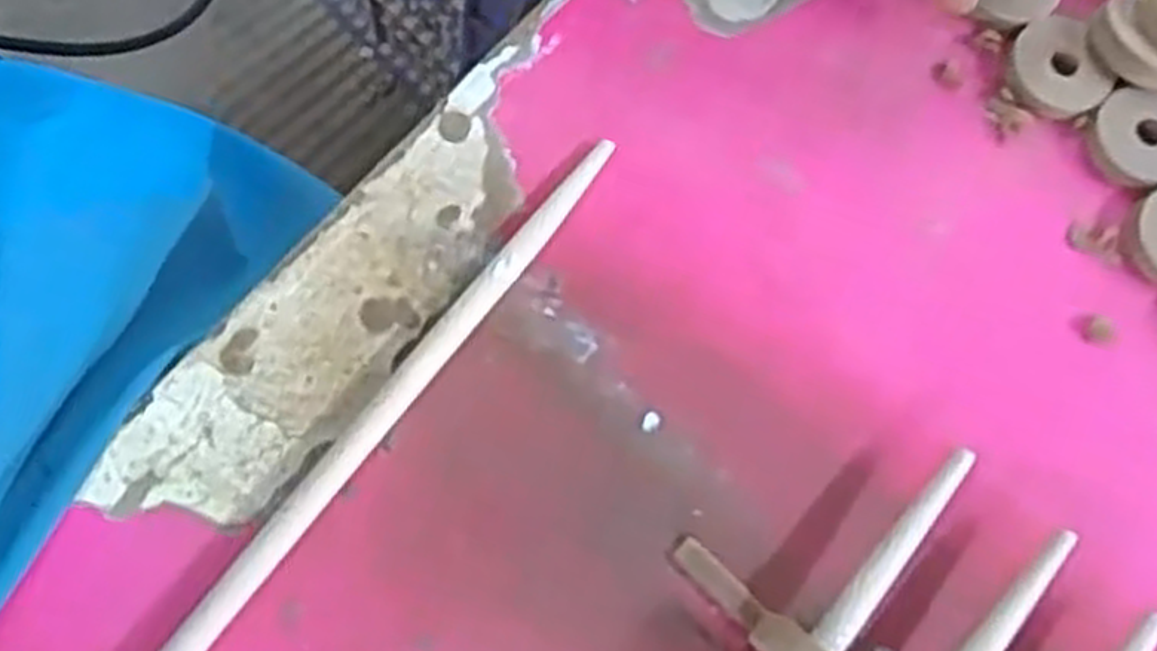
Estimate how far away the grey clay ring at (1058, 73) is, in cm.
40.5
